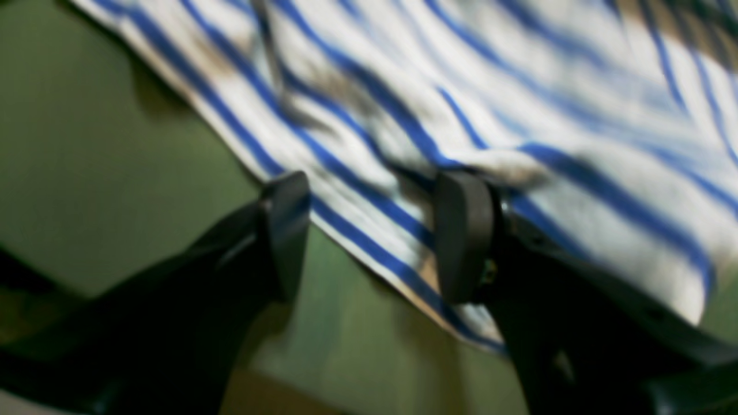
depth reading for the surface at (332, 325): 13 cm.
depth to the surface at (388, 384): 13 cm.
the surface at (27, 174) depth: 12 cm.
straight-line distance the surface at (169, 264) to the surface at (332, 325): 7 cm.
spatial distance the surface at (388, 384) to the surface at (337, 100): 12 cm.
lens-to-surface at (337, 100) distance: 12 cm.
